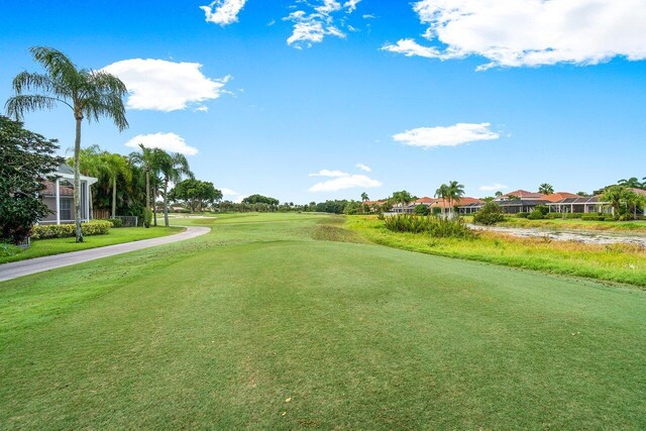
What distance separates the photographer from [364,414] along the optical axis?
327 centimetres

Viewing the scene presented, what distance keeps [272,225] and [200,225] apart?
13066 mm

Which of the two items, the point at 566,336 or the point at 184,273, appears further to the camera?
the point at 184,273

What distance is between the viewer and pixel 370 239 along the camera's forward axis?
1261 inches

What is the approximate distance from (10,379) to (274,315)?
3334 mm

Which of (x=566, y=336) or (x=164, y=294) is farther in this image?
(x=164, y=294)

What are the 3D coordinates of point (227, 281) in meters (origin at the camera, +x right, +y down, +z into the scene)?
(-2.34, 1.61, 8.89)

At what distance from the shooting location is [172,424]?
313cm

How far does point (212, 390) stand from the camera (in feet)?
12.0

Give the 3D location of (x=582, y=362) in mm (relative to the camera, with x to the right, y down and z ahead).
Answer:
(2999, 1700, 4176)

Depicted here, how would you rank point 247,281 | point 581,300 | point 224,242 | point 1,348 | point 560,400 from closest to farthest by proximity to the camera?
point 560,400
point 1,348
point 581,300
point 247,281
point 224,242

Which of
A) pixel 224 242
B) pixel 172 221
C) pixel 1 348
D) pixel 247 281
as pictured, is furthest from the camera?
pixel 172 221

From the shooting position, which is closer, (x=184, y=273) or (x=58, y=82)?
(x=184, y=273)

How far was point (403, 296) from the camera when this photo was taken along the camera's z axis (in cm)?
717

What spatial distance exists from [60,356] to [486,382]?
16.6ft

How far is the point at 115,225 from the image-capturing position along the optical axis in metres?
40.1

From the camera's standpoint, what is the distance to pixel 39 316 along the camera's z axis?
20.8 ft

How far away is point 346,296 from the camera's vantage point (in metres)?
7.27

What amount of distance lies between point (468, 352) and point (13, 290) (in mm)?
10648

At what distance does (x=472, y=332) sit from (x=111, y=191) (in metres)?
50.8

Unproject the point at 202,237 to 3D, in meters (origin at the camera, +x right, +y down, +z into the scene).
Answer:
(-8.59, 1.58, 25.78)

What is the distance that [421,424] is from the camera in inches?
122

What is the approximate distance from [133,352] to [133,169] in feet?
162
